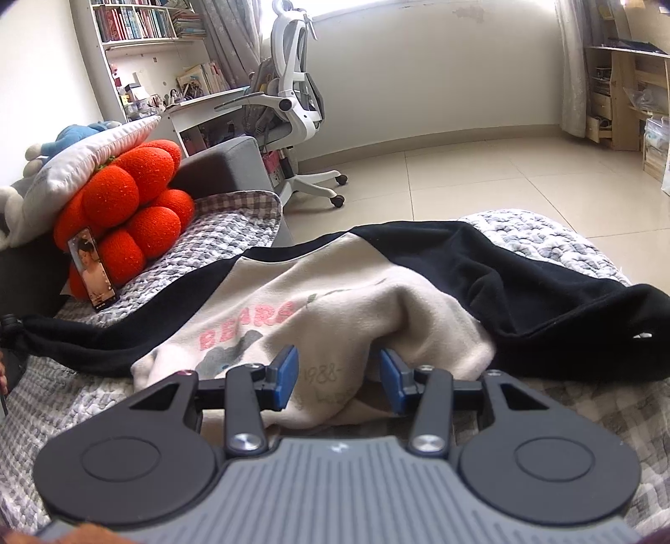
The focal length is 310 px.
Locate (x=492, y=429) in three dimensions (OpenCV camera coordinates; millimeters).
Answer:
(34, 34, 57)

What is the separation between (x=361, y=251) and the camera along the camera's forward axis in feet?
1.038

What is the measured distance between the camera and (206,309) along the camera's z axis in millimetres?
327

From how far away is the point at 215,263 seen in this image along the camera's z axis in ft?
1.195

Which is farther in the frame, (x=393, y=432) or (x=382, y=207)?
(x=382, y=207)

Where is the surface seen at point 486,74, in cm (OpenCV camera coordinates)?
(100.9, -136.9, 158.6)

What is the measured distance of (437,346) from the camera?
159mm

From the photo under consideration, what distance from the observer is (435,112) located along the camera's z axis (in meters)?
1.847

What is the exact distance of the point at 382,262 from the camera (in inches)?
11.97

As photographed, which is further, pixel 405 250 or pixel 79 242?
pixel 79 242

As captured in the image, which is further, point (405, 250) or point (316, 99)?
point (316, 99)

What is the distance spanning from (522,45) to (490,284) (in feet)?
7.453

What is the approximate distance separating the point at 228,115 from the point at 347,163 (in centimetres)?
89.4

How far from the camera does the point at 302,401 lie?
0.574 feet

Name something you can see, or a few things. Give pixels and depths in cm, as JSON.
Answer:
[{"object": "white office chair", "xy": [293, 105], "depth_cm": 117.1}, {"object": "checked sofa cover", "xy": [545, 239], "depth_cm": 27.8}]

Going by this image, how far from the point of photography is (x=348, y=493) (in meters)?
0.044

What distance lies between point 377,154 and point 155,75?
1.620m

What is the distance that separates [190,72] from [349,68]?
3.503 ft
